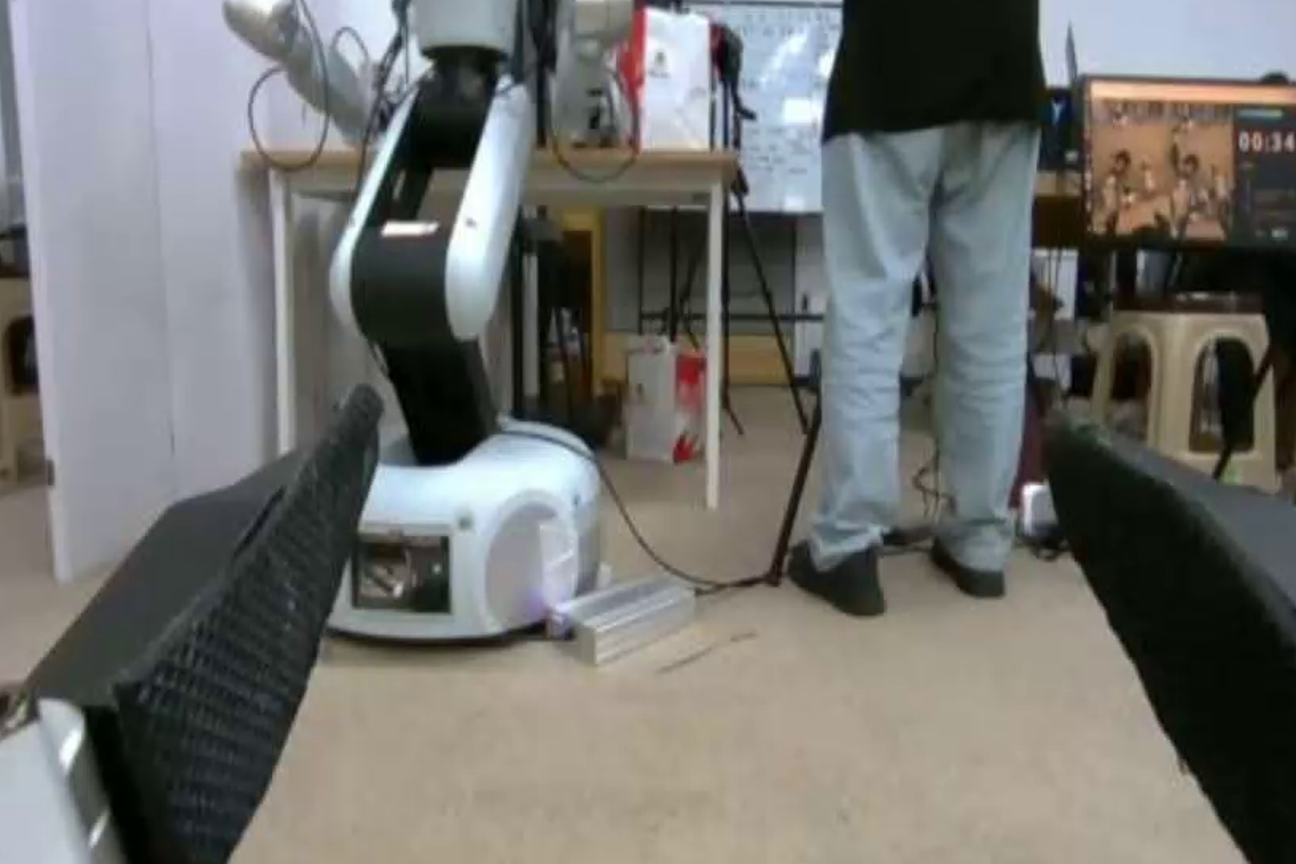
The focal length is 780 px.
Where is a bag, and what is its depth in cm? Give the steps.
Position in the image: (667, 51)
Edge pixels: (624, 78), (712, 78)
Span in pixels = 712 − 624 = 88 px
Actual span ≈ 22.5 cm
Depth = focal length × actual span / span in pixels = 780 × 22.5 / 88 = 199.4 cm
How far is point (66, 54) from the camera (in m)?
1.47
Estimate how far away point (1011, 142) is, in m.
1.27
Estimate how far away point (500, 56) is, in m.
1.42
